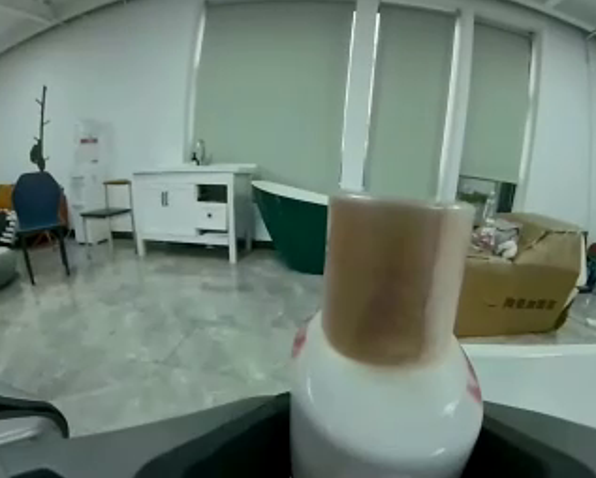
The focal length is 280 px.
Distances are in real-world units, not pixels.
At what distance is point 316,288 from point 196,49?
2.554 m

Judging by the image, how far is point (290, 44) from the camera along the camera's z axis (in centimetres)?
246.1

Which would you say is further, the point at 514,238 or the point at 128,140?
the point at 128,140

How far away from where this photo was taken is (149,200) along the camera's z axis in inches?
94.36

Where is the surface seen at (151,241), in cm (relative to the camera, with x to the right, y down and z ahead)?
(-154.2, 1.2, 296.0)

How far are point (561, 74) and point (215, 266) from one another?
12.052 ft

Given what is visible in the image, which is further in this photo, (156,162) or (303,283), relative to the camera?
(156,162)

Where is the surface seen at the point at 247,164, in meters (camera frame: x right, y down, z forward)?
(-0.489, -0.698, 2.722)

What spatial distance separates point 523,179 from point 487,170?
1.274 feet

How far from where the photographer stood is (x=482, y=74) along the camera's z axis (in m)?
2.126

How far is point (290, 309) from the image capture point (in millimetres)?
1627

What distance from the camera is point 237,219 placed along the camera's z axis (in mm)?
2401

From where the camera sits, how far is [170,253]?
262.7 centimetres

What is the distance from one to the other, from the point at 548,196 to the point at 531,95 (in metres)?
1.041

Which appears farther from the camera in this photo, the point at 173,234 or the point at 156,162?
the point at 156,162

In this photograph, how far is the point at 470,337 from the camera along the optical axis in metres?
1.252

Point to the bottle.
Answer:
[378,409]

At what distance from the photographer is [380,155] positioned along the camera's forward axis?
253.0 cm
